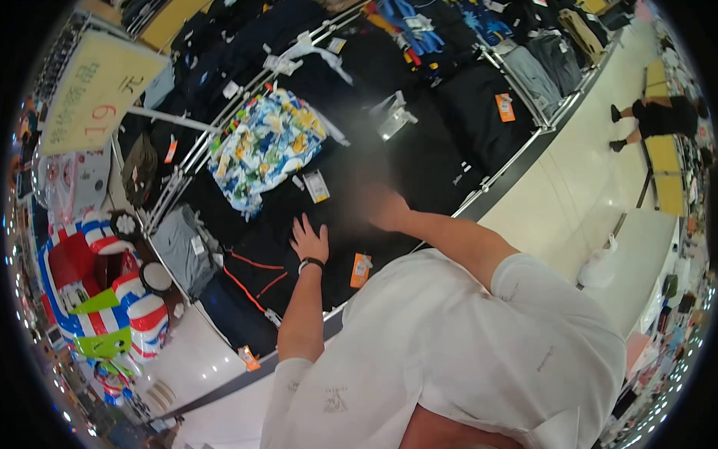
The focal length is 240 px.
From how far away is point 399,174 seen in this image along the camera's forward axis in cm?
68.3

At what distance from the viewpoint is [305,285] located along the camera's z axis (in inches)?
20.37

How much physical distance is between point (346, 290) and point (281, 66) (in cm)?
68.5

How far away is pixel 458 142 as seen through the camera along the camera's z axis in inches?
26.18

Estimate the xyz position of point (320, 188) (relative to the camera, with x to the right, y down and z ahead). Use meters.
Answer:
(-0.106, -0.097, 0.636)

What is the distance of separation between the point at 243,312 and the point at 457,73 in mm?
1146

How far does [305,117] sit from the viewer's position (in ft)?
2.013

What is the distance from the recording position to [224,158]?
601 mm

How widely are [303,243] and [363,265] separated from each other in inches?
7.27

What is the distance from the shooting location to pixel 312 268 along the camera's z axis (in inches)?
22.37

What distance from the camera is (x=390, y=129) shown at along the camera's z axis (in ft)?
1.777

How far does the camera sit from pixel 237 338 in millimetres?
759

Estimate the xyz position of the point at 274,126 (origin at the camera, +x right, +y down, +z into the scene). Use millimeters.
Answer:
(-226, -261, 561)

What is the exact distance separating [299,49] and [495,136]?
2.260 ft

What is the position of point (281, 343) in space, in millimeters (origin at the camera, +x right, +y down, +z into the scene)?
(-149, 228, 393)

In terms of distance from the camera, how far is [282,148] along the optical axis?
0.615 m
